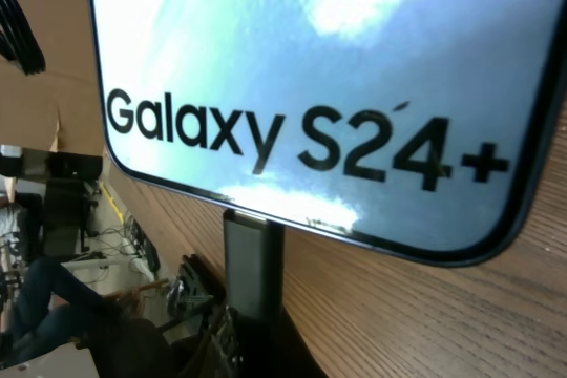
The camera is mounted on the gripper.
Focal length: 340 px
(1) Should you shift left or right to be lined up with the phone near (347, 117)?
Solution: right
